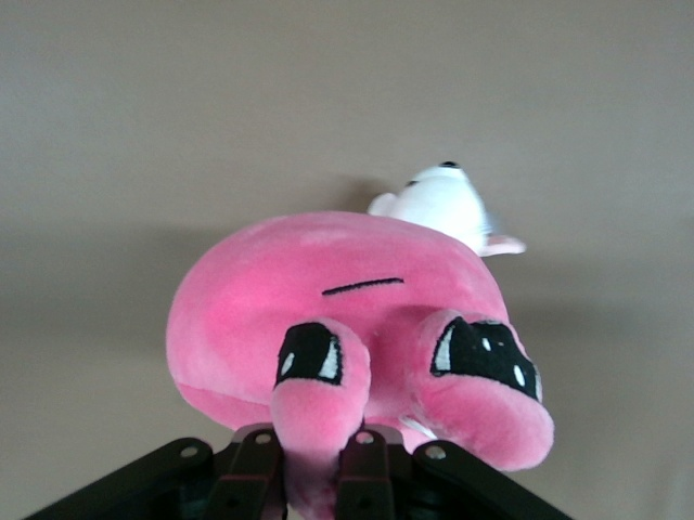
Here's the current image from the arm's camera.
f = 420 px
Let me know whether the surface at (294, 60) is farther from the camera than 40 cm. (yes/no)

Yes.

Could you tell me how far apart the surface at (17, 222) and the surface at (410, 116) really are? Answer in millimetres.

452 mm.

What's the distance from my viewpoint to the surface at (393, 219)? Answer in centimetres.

20.9 cm.

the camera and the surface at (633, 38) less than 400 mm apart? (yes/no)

No.

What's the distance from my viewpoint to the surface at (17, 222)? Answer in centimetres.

44.2 cm.

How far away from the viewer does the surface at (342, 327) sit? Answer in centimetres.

15.3 cm.

